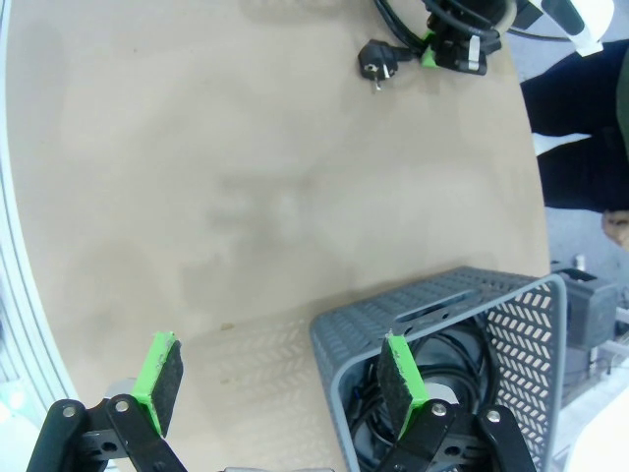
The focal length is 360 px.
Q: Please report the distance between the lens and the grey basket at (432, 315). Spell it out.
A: Twenty-six centimetres
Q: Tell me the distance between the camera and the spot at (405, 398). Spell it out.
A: Ten centimetres
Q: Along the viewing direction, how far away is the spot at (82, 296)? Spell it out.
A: Thirty centimetres
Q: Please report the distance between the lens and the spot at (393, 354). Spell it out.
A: Eleven centimetres
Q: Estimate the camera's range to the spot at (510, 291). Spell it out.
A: Twenty-five centimetres
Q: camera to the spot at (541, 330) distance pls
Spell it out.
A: Twenty-nine centimetres
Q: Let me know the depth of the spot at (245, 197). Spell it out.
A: Thirty-two centimetres
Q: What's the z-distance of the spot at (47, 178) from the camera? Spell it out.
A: Twenty-eight centimetres
